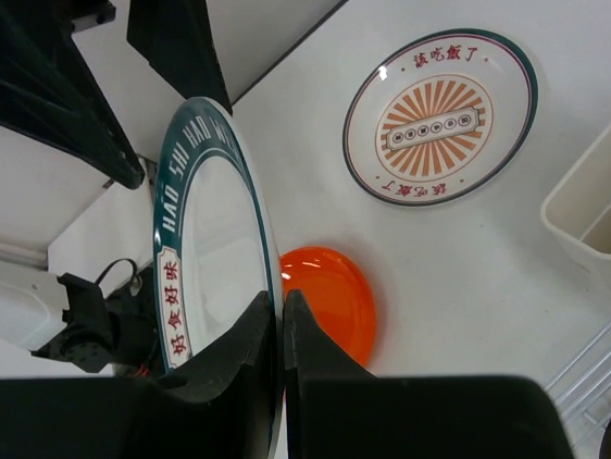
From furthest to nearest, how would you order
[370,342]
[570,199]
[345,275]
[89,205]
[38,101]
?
[89,205] → [345,275] → [370,342] → [570,199] → [38,101]

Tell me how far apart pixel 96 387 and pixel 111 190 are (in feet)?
2.437

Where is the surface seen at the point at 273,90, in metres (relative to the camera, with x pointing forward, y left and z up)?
(0.556, 0.041, 0.178)

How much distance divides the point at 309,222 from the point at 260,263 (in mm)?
283

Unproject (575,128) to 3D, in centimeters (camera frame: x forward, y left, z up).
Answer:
(34.1, -21.2, 7.9)

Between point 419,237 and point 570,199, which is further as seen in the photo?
point 419,237

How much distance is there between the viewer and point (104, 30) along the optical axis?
0.532 m

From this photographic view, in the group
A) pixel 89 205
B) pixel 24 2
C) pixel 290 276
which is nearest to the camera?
pixel 24 2

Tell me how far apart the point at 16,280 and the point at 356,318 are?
1.038 ft

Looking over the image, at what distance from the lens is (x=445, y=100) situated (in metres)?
0.407

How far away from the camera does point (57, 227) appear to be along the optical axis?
75.0 cm

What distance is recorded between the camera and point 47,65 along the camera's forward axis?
6.19 inches

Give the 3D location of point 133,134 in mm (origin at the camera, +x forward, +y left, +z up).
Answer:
(665, 268, 148)

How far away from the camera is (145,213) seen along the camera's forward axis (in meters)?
0.631

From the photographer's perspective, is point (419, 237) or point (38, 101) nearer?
point (38, 101)

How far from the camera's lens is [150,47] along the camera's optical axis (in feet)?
0.759

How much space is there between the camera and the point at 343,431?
0.030 metres

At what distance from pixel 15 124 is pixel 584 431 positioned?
37.2 cm

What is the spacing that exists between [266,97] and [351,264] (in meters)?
0.273

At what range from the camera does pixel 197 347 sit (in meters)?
0.237

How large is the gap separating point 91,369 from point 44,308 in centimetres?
10.5

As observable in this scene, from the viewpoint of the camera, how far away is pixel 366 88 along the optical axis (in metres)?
0.459

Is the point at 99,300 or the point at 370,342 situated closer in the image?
the point at 370,342
